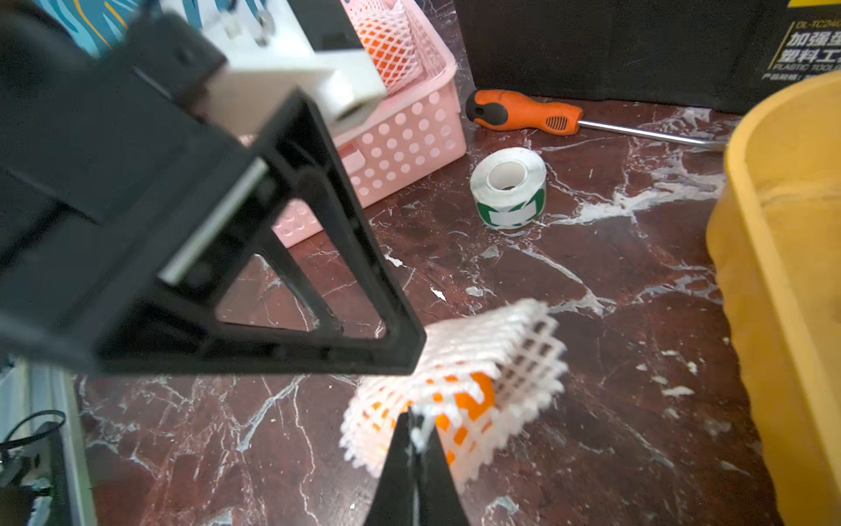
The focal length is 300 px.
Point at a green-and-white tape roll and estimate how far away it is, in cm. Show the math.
Position in the image: (509, 176)
Edge pixels: (499, 151), (524, 224)
Size in the image = √((524 - 499)² + (224 - 151)²) = 77 px
Actual size ≈ 5.8 cm
Depth = focal length · actual size / size in the image = 300 · 5.8 / 77 = 22.6 cm
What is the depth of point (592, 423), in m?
0.16
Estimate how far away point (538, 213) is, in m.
0.22
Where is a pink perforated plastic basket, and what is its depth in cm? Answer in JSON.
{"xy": [410, 137], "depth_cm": 24.7}
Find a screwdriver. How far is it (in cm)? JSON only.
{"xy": [503, 110], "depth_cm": 25.8}
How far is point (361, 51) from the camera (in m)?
0.12
